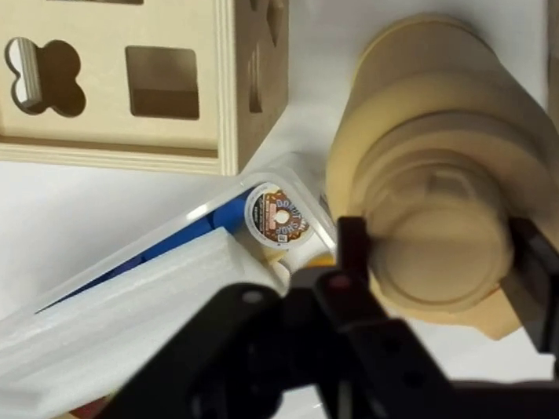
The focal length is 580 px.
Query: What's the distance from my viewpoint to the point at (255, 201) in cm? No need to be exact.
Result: 40 cm.
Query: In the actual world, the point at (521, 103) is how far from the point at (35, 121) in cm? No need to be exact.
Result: 24 cm.
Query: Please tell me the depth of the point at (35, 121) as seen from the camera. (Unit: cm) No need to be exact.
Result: 31 cm.
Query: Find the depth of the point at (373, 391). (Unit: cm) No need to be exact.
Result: 9 cm.
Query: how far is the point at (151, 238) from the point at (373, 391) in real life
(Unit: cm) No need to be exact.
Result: 36 cm.
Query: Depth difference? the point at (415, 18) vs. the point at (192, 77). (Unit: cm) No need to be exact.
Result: 6 cm.
